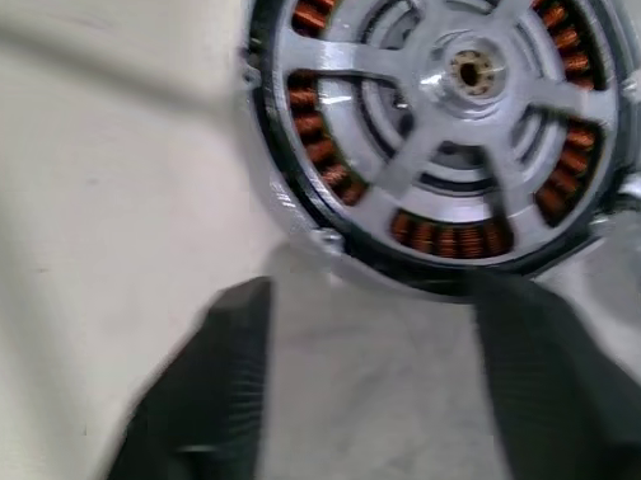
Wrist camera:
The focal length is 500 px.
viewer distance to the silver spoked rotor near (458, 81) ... 11.0 centimeters.
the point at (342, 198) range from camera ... 10.8 centimeters.
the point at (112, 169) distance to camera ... 12.0 centimeters.
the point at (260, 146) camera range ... 10.6 centimeters.
